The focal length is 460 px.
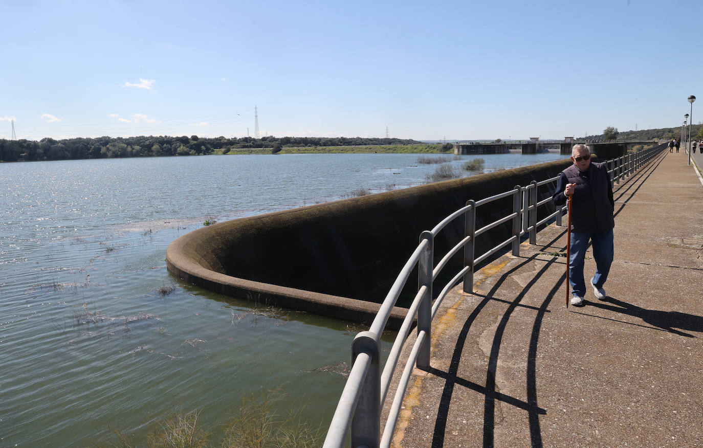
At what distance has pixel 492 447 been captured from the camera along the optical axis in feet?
9.35

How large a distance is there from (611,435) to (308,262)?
7479 millimetres

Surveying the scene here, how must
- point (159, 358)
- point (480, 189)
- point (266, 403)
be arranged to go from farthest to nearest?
point (480, 189), point (159, 358), point (266, 403)

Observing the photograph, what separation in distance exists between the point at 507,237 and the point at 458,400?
50.0 feet

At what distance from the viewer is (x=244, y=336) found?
20.7ft

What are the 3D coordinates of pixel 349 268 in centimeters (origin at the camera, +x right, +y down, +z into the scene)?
(-5, 102, 1063)

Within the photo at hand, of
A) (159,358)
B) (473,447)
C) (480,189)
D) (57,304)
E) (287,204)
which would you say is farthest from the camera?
(287,204)

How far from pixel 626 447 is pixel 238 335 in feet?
15.7

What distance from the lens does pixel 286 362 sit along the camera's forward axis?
560 cm

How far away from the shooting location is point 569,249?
530 centimetres

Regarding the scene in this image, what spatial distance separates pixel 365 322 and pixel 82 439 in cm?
341

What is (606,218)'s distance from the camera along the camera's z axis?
523 centimetres

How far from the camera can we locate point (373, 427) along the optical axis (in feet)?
6.19

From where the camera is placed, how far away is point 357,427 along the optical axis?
1900mm

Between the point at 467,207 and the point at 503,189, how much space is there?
15.0 metres

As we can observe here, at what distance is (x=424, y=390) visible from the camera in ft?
11.6

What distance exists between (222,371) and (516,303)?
356 cm

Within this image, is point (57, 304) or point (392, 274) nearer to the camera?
point (57, 304)

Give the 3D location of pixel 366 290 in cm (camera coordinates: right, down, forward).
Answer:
(35, 155, 1079)

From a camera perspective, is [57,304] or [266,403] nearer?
[266,403]

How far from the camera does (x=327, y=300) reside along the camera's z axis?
21.7ft

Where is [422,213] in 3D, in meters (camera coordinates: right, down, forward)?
(2.13, -0.32, 13.85)

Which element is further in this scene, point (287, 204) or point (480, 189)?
point (287, 204)
